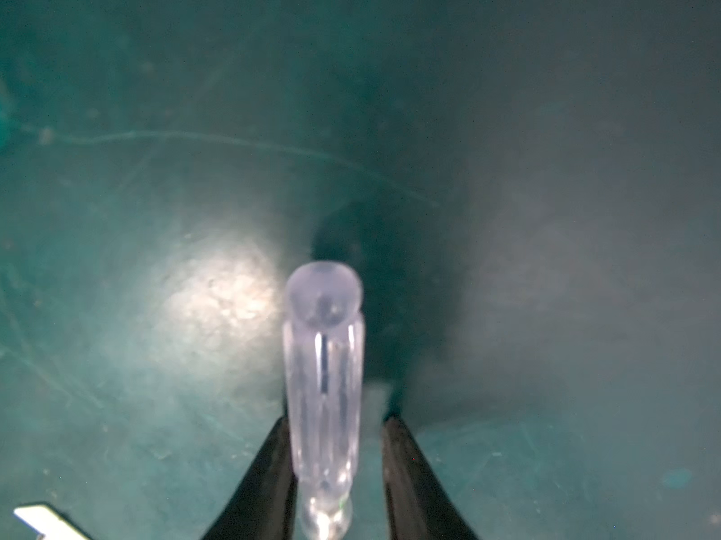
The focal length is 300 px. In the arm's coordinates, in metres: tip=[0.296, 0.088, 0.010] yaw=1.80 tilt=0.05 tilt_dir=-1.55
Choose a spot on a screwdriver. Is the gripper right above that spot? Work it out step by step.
Screwdriver: pixel (324, 374)
Where the gripper would land: (332, 437)
Error right in the picture ≈ -0.002 m
Error up in the picture ≈ 0.026 m
Picture right, in the arm's axes = (cos(yaw), sin(yaw)) = (cos(1.80), sin(1.80)) = (-0.227, 0.974)
Picture up, in the arm's axes = (-sin(yaw), cos(yaw)) = (-0.974, -0.227)
Move = error right × picture right + error up × picture up = -0.002 × (-0.227, 0.974) + 0.026 × (-0.974, -0.227) = (-0.025, -0.008) m
Goal = tip + move = (0.296, 0.088) + (-0.025, -0.008) = (0.271, 0.080) m
Length of the move = √((-0.025)² + (-0.008)²) = 0.026 m
Lined up (within 0.02 m)? 0.026 ≥ 0.02, so no
